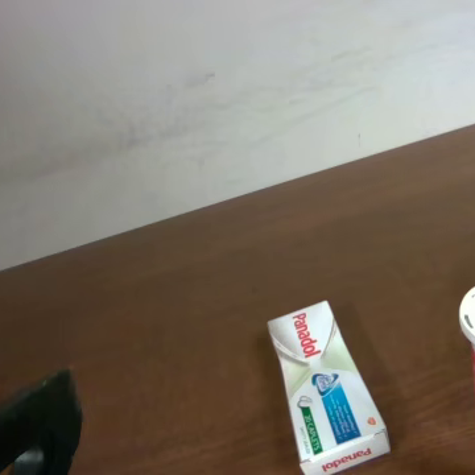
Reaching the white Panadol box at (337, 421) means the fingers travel 27 millimetres to the right, 132 millimetres down and 105 millimetres forward.
